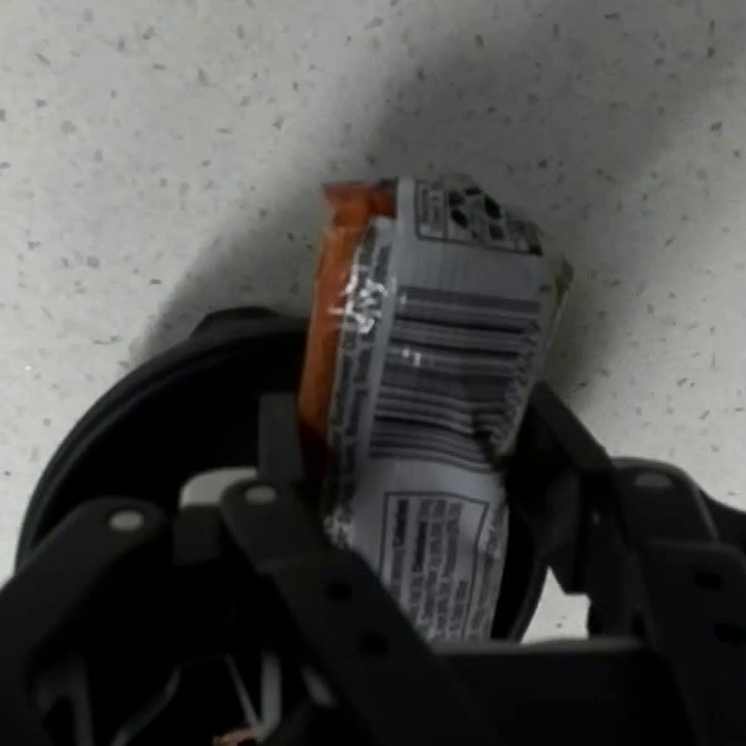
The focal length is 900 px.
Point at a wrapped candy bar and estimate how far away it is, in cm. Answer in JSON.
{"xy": [436, 371], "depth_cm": 14.7}
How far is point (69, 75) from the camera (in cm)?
21.2
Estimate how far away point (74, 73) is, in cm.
21.2
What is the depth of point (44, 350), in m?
0.236
